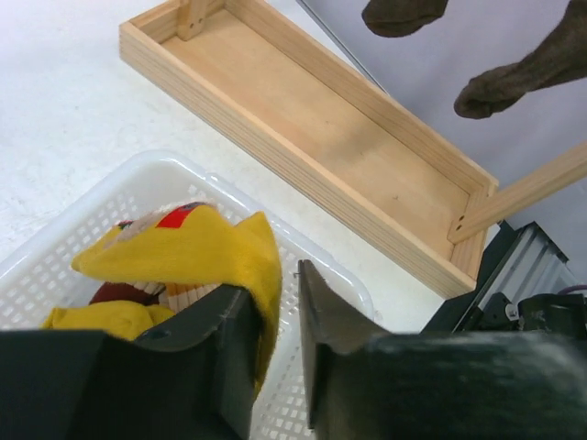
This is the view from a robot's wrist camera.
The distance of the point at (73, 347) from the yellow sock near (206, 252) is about 115 mm.
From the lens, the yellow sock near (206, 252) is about 148 mm away.
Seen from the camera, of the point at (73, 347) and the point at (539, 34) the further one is the point at (539, 34).
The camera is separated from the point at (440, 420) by 30 mm.
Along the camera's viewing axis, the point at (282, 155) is 471 mm out.
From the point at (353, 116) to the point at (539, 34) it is 298 mm.
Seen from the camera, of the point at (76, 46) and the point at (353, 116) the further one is the point at (353, 116).
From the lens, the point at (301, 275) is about 120 mm away.
